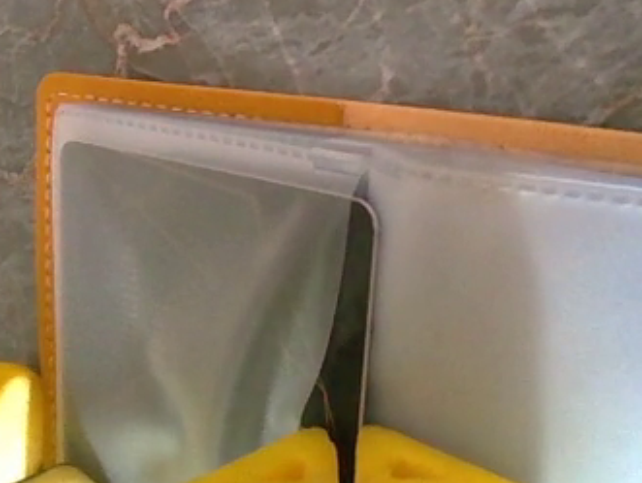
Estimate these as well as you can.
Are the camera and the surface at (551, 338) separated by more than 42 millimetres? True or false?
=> True.
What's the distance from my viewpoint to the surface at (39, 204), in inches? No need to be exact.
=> 5 inches.
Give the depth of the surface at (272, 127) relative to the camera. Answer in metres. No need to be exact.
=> 0.10 metres.
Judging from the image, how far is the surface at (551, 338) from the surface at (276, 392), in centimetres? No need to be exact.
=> 4 centimetres.
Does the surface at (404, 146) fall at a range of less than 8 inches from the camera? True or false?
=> True.
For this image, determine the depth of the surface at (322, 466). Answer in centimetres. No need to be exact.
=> 8 centimetres.
